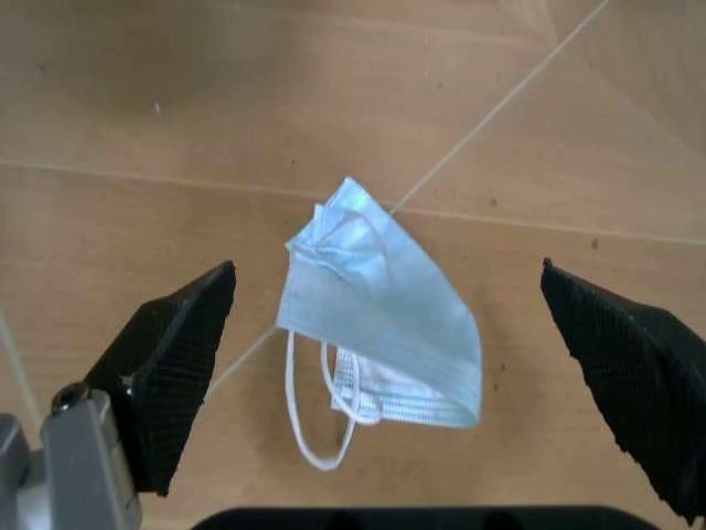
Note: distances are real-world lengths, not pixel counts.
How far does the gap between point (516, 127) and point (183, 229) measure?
0.240 metres

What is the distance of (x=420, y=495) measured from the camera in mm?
171

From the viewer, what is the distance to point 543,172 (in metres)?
0.248

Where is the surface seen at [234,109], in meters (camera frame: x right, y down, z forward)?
(-0.084, -0.086, 0.259)

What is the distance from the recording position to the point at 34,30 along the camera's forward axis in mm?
282

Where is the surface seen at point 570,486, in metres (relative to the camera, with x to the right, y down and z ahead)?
(0.111, 0.082, 0.175)

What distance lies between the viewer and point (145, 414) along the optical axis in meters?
0.070

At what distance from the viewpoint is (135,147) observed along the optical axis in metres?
0.243

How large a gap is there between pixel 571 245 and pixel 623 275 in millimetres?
33

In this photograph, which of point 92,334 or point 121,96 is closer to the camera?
point 92,334

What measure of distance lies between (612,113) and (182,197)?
0.322 metres

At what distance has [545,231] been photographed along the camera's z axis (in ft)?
0.756

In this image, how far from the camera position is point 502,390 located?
0.628ft

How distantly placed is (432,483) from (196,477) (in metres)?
0.115

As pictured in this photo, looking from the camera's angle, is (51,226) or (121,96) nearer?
(51,226)

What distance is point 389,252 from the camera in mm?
196

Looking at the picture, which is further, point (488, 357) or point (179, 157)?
point (179, 157)

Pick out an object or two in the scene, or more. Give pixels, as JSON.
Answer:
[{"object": "folded face mask", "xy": [382, 332]}]
